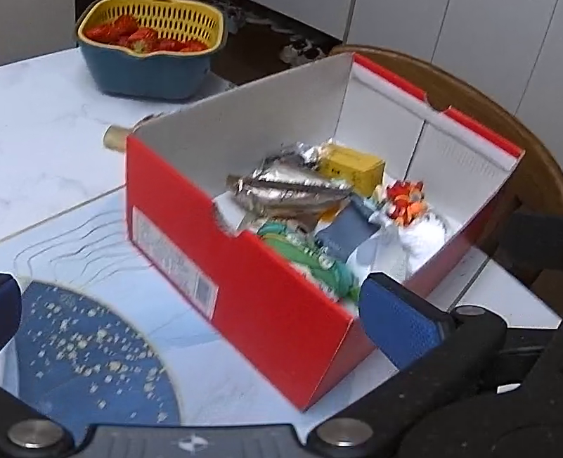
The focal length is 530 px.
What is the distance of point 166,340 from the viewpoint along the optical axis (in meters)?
0.369

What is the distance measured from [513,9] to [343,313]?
180.7 centimetres

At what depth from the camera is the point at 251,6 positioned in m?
2.614

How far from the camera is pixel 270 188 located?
1.386 feet

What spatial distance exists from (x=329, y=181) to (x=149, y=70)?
24.1cm

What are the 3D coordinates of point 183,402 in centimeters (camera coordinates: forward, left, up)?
(33.7, 6.1, -11.8)

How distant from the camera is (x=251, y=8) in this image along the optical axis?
8.598 feet

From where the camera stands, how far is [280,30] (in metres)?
2.586

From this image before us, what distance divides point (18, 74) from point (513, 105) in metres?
1.781

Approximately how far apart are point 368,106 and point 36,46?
1.154 metres

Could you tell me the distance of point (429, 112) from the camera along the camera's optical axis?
0.492 metres

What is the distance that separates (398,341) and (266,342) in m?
0.224

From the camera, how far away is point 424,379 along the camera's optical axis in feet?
0.264

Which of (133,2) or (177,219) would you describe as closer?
(177,219)

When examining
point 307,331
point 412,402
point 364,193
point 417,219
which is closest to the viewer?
point 412,402

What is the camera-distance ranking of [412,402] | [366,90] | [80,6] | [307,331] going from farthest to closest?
[80,6] → [366,90] → [307,331] → [412,402]

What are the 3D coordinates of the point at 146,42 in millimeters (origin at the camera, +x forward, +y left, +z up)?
(574, 155, 217)

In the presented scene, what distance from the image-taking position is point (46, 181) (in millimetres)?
458

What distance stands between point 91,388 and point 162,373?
0.050 meters

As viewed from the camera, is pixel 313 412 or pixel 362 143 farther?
pixel 362 143

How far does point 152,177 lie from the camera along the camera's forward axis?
353 mm

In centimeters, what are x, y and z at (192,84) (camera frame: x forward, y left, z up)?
(57.4, 9.9, 16.3)

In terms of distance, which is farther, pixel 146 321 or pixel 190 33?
pixel 190 33
